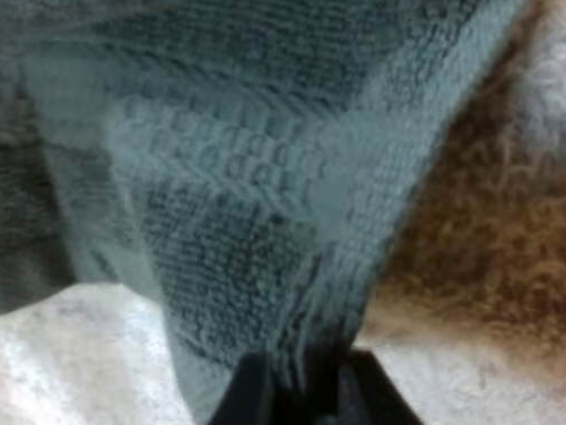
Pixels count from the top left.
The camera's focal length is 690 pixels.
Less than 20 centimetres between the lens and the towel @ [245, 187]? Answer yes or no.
yes

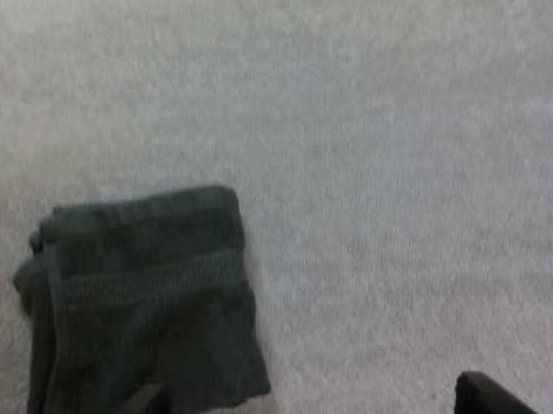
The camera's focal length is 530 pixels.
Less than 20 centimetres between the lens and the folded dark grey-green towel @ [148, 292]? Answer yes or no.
no

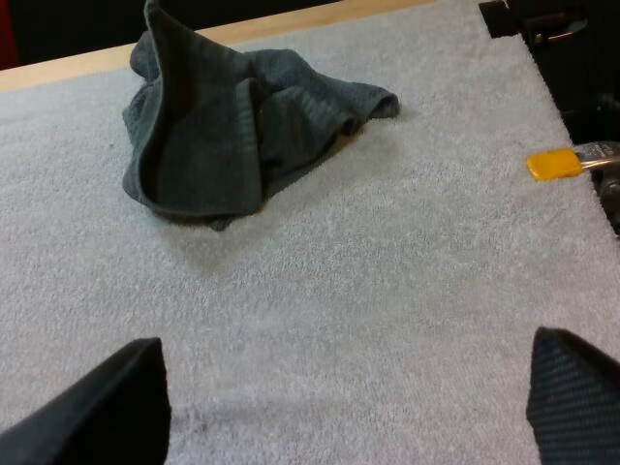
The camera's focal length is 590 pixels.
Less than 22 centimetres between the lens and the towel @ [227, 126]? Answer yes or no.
no

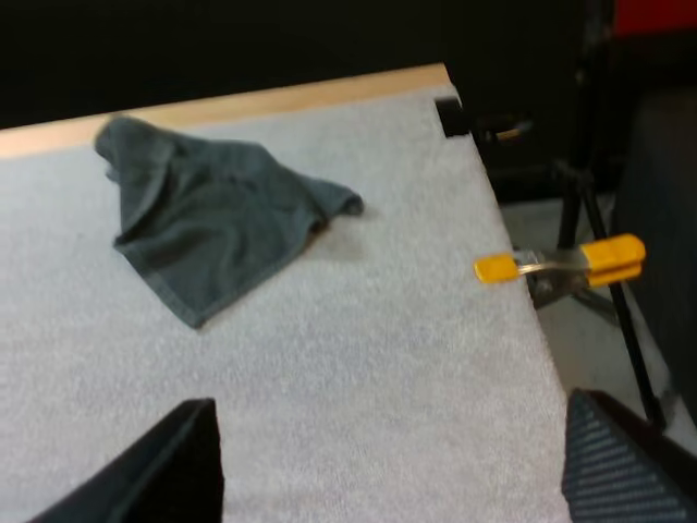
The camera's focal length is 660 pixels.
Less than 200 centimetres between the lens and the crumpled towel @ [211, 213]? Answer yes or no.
yes

